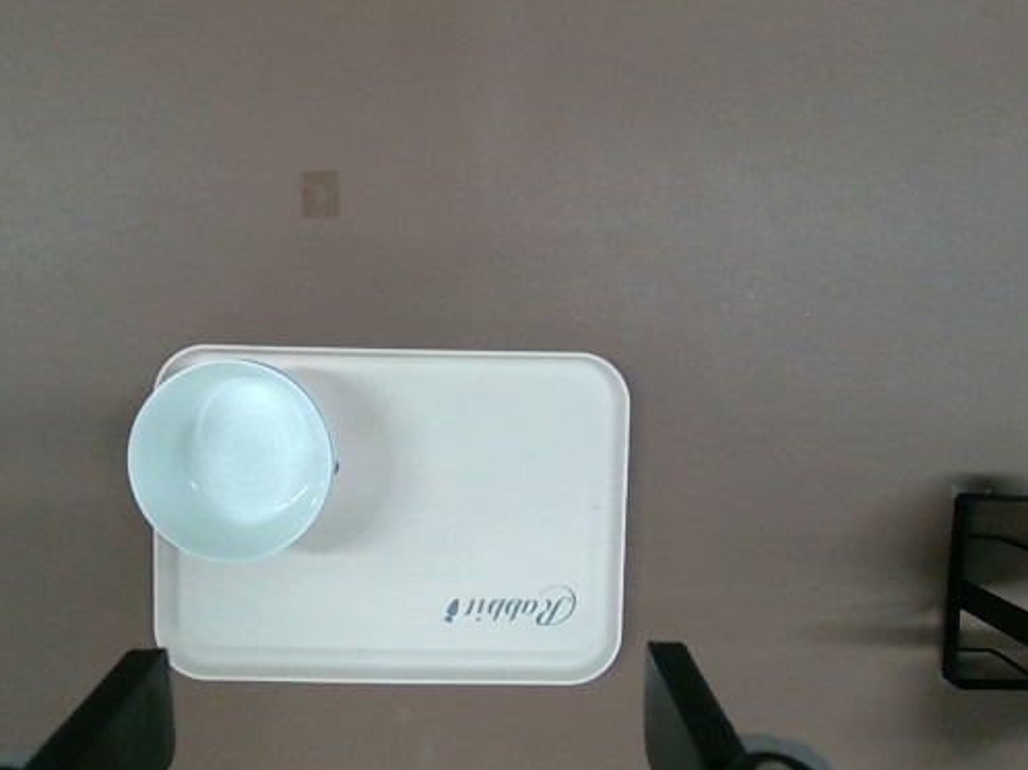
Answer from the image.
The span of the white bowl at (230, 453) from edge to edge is 118 mm.
